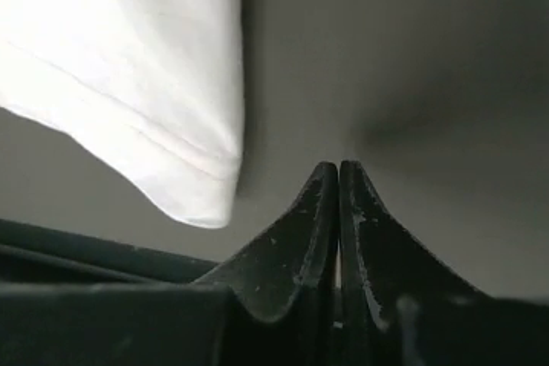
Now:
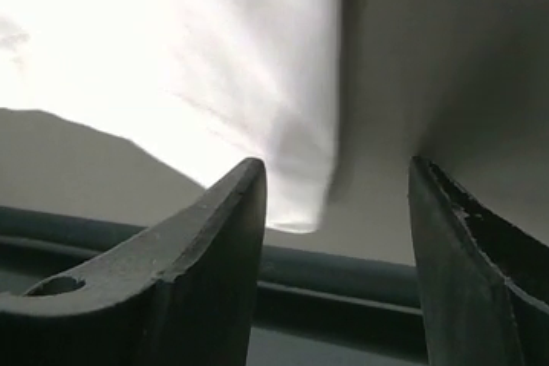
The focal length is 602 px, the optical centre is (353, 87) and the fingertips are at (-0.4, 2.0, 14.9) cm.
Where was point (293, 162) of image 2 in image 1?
[204, 161]
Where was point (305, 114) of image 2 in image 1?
[212, 117]
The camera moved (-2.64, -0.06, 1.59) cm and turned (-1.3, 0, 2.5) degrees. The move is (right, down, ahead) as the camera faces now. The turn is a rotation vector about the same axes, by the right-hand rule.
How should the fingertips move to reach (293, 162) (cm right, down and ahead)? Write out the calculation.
Match in image 1: (204, 161)
Lens distortion: small
Without the rotation = (204, 161) rotated by (1.3, 0, -2.5) degrees = (207, 154)
Shift in x = 207 - 293 = -86 px
Pixels from centre = 207 - 353 = -146 px
Depth = (focal length * move right - pixels from centre * move ahead) / shift = (602 * (-2.64) - (-146) * 1.59) / (-86) = (-1589.28 - (-232.14)) / (-86) = -1357.14 / (-86) = 15.8 cm
Right of the camera = (x - centre x) * depth / focal length = (293 - 353) * 15.8 / 602 = -1.6 cm
Down from the camera = (y - centre y) * depth / focal length = (162 - 87) * 15.8 / 602 = 2.0 cm
From the fingertips = (right, down, depth) - fingertips = (-1.6, 2.0, 15.8) - (-0.4, 2.0, 14.9) = (-1.2, 0.0, 0.9) cm
Is that point where the fingertips would close? maybe
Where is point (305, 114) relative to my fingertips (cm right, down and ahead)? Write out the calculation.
Match in image 1: (212, 117)
Lens distortion: small
Without the rotation = (212, 117) rotated by (1.3, 0, -2.5) degrees = (213, 109)
Shift in x = 213 - 305 = -92 px
Pixels from centre = 213 - 353 = -140 px
Depth = (focal length * move right - pixels from centre * move ahead) / shift = (602 * (-2.64) - (-140) * 1.59) / (-92) = (-1589.28 - (-222.6)) / (-92) = -1366.68 / (-92) = 14.9 cm
Right of the camera = (x - centre x) * depth / focal length = (305 - 353) * 14.9 / 602 = -1.2 cm
Down from the camera = (y - centre y) * depth / focal length = (114 - 87) * 14.9 / 602 = 0.7 cm
From the fingertips = (right, down, depth) - fingertips = (-1.2, 0.7, 14.9) - (-0.4, 2.0, 14.9) = (-0.8, -1.3, 0.0) cm
Is that point where the fingertips would close? maybe
